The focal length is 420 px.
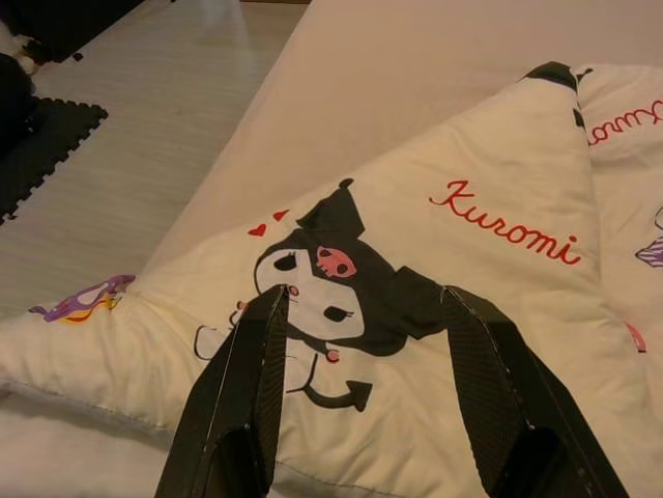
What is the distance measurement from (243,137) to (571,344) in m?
0.53

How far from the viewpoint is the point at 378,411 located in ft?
0.92

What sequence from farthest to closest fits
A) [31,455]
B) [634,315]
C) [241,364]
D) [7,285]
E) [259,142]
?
[7,285]
[259,142]
[634,315]
[31,455]
[241,364]

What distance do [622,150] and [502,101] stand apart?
0.512ft

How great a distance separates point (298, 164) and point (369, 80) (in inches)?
8.34

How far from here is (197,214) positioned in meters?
0.59

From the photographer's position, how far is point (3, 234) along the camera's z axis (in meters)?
1.17

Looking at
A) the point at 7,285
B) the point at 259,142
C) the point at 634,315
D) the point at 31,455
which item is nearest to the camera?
the point at 31,455

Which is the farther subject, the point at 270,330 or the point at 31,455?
the point at 31,455

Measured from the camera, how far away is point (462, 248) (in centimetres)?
40.6

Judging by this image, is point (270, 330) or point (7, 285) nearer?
point (270, 330)

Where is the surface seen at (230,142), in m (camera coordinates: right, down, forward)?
(-0.165, -0.166, 0.669)

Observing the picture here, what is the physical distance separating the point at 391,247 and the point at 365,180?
0.10 metres

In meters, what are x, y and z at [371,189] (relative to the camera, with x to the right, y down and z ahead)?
(0.040, -0.062, 0.458)

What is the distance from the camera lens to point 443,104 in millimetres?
648

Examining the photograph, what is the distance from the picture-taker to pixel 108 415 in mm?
300

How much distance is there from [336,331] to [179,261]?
183 mm

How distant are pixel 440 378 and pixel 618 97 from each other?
1.596 ft

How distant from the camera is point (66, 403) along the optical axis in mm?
302

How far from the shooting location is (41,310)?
0.36 m

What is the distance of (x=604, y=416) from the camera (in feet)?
1.00

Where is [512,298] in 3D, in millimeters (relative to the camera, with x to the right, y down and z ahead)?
(157, 45, 376)

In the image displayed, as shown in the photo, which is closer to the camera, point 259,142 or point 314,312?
point 314,312
